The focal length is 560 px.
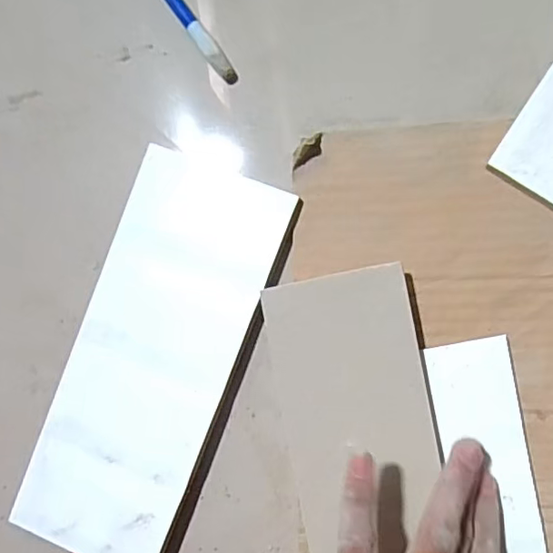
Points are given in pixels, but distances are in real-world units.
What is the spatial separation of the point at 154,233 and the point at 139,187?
0.098ft

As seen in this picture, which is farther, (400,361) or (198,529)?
(198,529)

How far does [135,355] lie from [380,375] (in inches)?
5.86

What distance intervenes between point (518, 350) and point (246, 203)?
7.20 inches

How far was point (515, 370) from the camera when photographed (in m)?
0.31

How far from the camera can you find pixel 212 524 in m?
0.34

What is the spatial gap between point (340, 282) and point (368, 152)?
81mm

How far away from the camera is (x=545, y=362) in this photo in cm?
30.4

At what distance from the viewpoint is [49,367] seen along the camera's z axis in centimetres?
36.6

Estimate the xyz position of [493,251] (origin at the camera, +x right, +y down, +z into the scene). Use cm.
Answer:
(12.4, -1.4, 31.5)

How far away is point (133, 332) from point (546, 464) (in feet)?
0.84

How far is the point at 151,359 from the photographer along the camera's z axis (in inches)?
13.45

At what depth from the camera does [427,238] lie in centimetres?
32.3

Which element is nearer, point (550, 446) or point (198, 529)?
point (550, 446)

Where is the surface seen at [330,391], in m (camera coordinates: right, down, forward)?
(0.031, 0.067, 0.314)

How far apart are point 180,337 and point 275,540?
13.8 cm

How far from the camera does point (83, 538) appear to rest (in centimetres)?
33.8

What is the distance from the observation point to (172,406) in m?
0.33

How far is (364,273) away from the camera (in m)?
0.31

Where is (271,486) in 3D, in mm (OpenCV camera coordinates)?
(-3, 130, 335)
